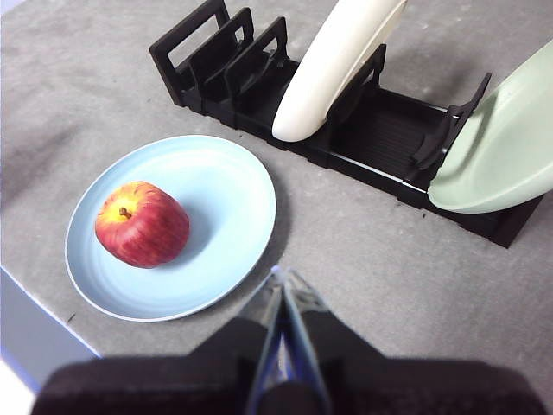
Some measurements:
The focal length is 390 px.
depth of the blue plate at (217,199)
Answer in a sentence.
From where the picture was taken, the blue plate at (217,199) is about 39.2 cm away.
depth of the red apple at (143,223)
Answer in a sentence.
From where the picture was taken, the red apple at (143,223) is about 31.0 cm away.
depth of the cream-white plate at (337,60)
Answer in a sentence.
From where the picture was taken, the cream-white plate at (337,60) is about 26.6 cm away.
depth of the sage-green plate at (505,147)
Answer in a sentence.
From where the picture was taken, the sage-green plate at (505,147) is about 33.5 cm away.
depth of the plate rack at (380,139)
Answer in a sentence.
From where the picture was taken, the plate rack at (380,139) is about 40.9 cm away.
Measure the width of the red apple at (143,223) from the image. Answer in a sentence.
The red apple at (143,223) measures 7.6 cm across.
